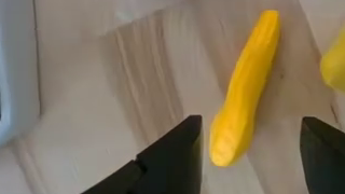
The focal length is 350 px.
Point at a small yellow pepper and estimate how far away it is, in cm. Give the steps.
Position in the image: (245, 98)
Endpoints: (222, 166), (266, 11)
Span in the image = sqrt((266 - 222)**2 + (166 - 11)**2) = 161 px
Actual span ~ 6.4 cm
Distance = focal length * actual span / span in the image = 350 * 6.4 / 161 = 13.9 cm
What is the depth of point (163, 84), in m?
0.150
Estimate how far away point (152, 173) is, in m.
0.068
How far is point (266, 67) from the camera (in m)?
0.139
